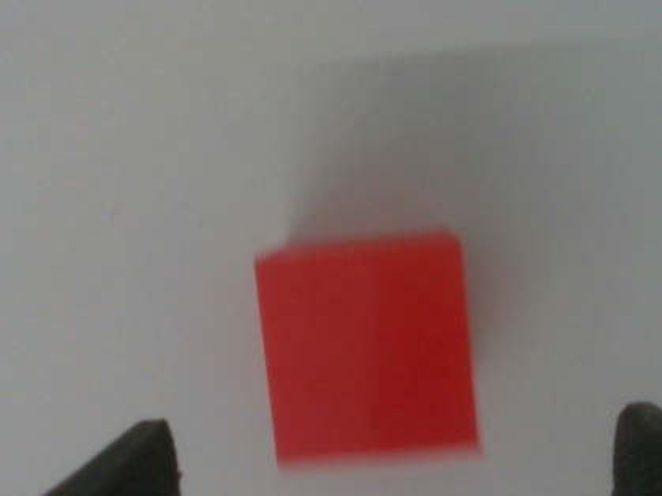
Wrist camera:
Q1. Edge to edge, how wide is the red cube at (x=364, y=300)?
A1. 47 mm

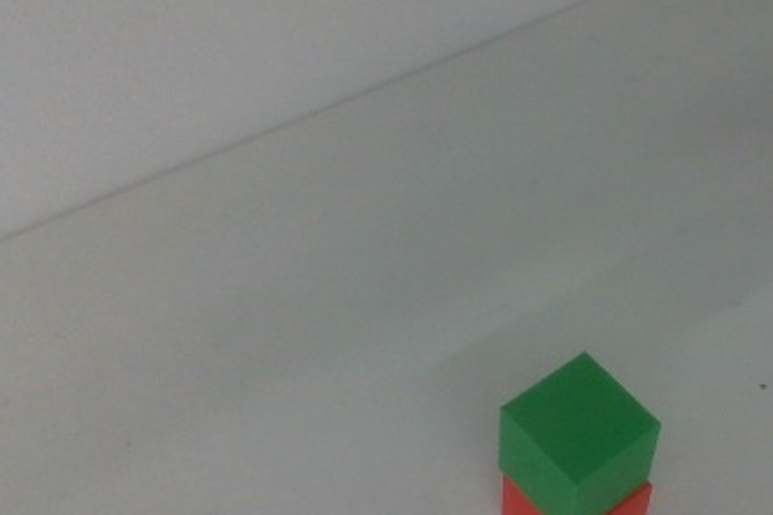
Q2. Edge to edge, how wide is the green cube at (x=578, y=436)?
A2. 66 mm

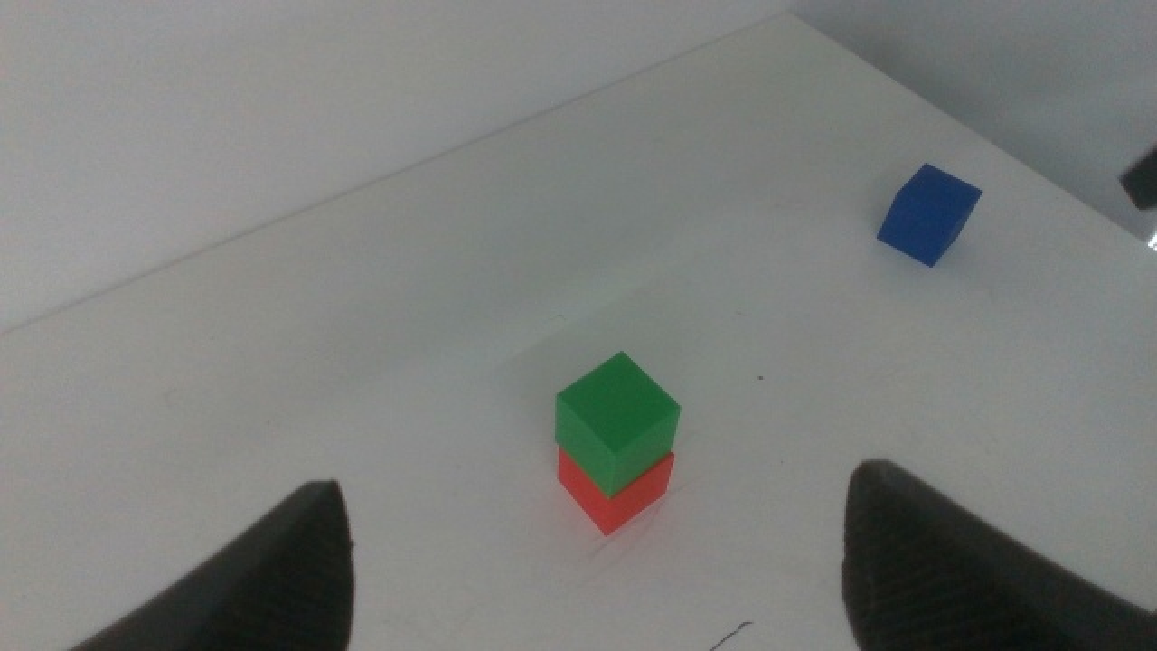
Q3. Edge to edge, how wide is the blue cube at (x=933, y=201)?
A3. 54 mm

